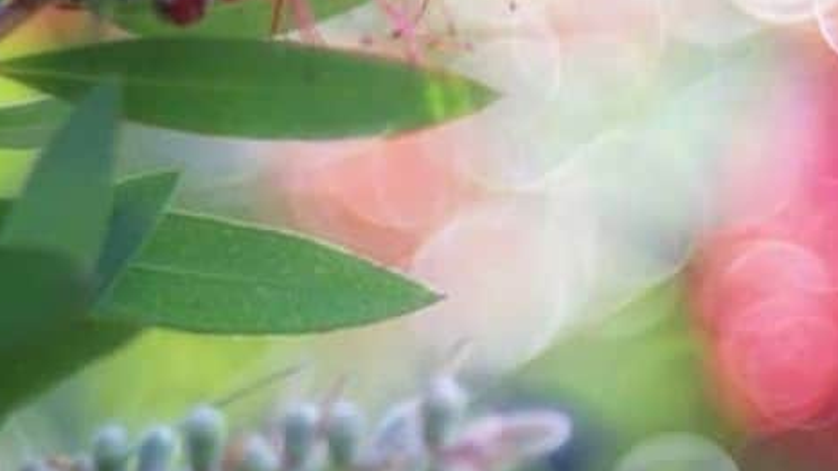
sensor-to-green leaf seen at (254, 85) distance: 43.8cm
